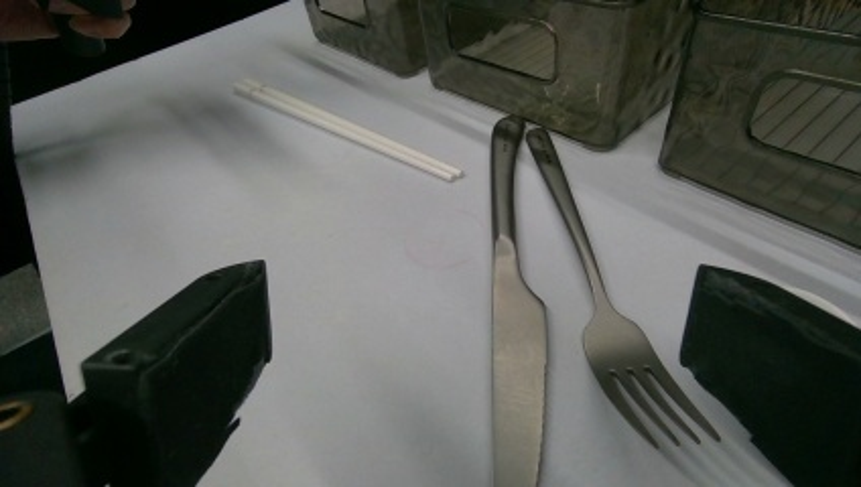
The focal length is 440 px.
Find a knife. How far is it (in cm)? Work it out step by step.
Position in the image: (518, 307)
Endpoints: (494, 301), (539, 301)
Apparent size = 539 - 494 = 45 px
Physical size ~ 1.8 cm
Depth = focal length * physical size / apparent size = 440 * 1.8 / 45 = 17.6 cm
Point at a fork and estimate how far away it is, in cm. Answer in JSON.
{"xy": [626, 364], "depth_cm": 15.4}
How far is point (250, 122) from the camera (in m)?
0.332
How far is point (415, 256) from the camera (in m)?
0.208
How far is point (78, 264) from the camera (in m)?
0.248
